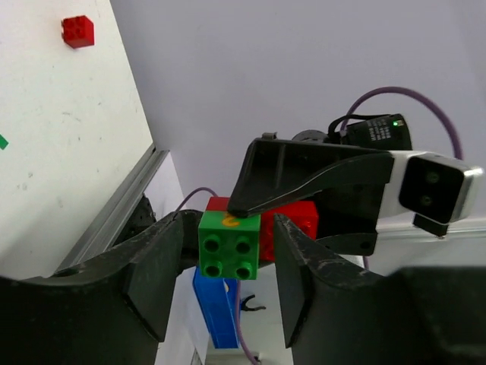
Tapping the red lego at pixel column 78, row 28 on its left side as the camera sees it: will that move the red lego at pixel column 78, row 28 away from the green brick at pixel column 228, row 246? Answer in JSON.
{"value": "no"}

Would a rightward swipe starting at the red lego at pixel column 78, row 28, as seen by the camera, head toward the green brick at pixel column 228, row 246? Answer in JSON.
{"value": "yes"}

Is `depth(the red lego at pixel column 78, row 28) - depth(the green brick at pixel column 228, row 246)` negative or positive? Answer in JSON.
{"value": "positive"}

